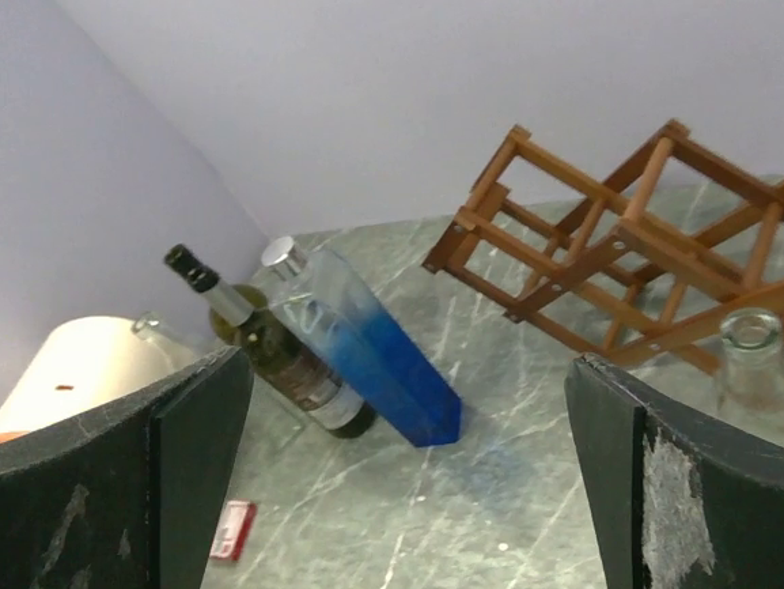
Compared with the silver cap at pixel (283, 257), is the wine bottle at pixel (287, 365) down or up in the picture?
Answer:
down
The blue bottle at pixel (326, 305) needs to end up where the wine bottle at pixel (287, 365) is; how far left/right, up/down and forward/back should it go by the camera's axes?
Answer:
6.6 cm left, then 6.8 cm down, then 12.8 cm forward
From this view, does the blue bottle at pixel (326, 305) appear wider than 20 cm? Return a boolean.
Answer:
false
